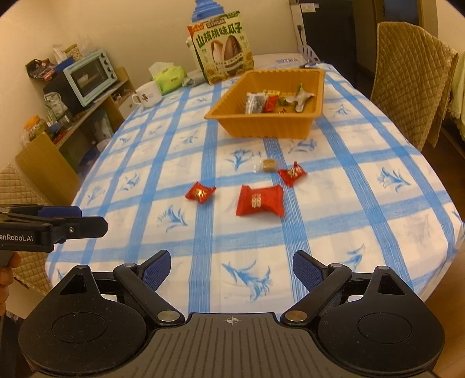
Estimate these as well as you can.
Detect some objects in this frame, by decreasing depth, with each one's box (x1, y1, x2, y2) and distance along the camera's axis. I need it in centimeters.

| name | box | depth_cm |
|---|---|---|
| microwave oven | [43, 50, 118, 115] | 95.6 |
| green snack bag | [153, 66, 187, 95] | 76.0 |
| white mug | [132, 81, 162, 108] | 68.7 |
| orange plastic basket | [205, 69, 324, 139] | 44.2 |
| red candy packet | [262, 95, 279, 112] | 43.6 |
| red candy packet | [185, 182, 216, 204] | 32.9 |
| red candy packet | [278, 161, 307, 188] | 31.3 |
| red candy packet | [236, 185, 284, 217] | 29.0 |

